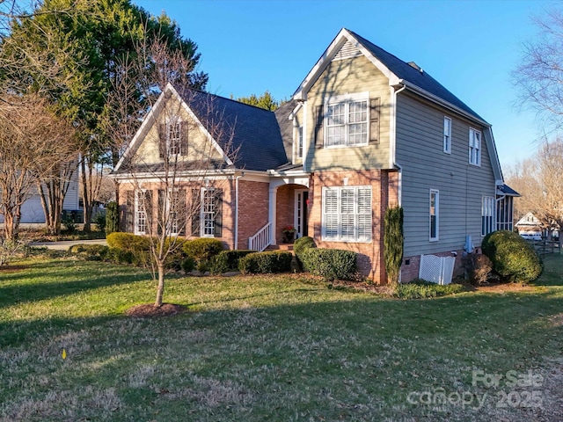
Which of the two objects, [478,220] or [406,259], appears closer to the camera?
[406,259]

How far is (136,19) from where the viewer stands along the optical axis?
2623cm

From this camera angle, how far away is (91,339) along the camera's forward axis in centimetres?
718

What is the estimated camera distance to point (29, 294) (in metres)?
10.7

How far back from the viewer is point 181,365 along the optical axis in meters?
5.96

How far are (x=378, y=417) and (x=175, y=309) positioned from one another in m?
5.43

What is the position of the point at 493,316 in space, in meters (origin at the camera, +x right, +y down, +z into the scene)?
(4.84, 2.41, 10.02)

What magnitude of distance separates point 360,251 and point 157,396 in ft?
32.3

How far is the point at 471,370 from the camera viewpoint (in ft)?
20.9

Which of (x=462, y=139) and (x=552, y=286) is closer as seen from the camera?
(x=552, y=286)

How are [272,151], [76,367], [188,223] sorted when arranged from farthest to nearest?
[272,151], [188,223], [76,367]

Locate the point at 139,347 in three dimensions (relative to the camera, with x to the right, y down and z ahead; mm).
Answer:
(-2193, 2112, 6789)

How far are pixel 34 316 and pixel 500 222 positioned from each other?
2364 cm

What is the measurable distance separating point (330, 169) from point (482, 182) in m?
8.82

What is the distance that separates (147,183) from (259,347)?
13.9 meters

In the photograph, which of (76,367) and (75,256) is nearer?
(76,367)

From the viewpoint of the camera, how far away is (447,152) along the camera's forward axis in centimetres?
1647

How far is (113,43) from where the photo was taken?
2620 centimetres

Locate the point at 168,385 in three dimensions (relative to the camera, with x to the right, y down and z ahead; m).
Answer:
(-1.35, 2.09, 5.26)

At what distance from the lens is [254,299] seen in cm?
1039

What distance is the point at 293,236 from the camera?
723 inches

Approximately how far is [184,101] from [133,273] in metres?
6.84

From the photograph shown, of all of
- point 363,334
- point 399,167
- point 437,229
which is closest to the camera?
point 363,334
